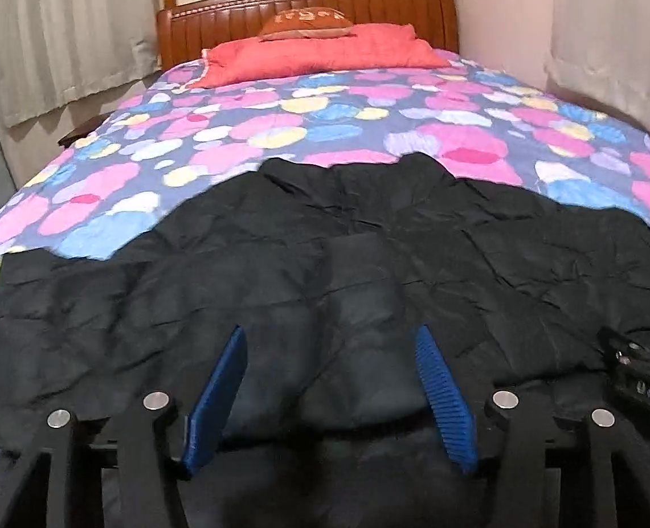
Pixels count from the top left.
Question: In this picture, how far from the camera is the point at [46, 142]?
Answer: Close to 153.7 cm.

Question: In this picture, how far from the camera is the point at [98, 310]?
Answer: Close to 21.2 cm.

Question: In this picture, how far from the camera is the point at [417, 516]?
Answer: Close to 11.5 cm.

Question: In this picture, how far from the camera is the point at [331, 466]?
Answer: Close to 14.3 cm.

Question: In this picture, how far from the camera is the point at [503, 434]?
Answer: Close to 6.5 cm.

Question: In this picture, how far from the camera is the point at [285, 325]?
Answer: Close to 19.1 cm.

